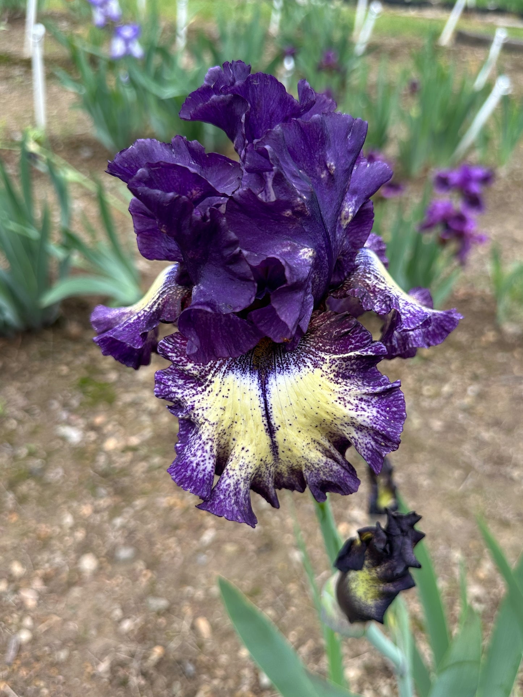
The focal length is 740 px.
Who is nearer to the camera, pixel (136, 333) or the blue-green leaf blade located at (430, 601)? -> Pixel (136, 333) is the nearer one.
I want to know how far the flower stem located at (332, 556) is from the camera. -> Somewhere near 320 millimeters.
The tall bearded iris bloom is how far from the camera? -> It's 262 millimeters away.
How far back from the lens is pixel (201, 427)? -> It's 256 millimeters away.
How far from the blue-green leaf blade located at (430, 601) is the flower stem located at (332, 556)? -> It comes to 72 millimeters.
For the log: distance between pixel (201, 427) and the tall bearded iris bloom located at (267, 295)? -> Just about 52 millimeters.
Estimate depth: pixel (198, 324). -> The depth is 247 millimeters.
